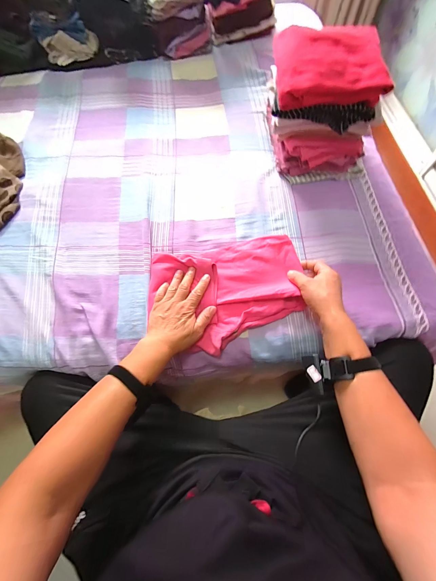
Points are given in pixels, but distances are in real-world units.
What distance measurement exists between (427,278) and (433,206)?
0.80 m

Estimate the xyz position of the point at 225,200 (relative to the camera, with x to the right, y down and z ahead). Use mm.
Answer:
(20, -225, 609)

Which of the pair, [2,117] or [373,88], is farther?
[2,117]

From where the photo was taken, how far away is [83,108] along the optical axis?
0.76 metres

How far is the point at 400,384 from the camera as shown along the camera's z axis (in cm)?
49.4

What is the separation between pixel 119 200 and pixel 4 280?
32.6cm

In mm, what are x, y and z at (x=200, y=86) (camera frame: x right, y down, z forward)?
(-57, -663, 788)

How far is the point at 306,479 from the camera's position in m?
0.37

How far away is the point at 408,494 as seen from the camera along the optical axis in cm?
27.8

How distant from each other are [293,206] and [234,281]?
24.9cm

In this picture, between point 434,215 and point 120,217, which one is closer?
point 120,217

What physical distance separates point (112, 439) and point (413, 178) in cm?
149.9

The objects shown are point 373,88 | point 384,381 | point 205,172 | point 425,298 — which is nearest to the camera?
point 384,381

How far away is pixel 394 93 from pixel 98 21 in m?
1.31

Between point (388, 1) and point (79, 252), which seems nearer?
point (79, 252)

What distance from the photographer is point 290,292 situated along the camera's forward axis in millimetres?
494

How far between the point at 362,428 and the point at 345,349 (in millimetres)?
112

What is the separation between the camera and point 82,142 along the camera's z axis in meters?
0.72

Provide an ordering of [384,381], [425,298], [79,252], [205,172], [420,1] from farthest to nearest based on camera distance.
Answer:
[420,1] → [205,172] → [79,252] → [425,298] → [384,381]

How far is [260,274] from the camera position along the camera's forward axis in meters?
0.53

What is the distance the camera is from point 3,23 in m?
0.74

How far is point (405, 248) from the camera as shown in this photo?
0.56m

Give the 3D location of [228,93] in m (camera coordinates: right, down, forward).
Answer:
(0.031, -0.617, 0.760)
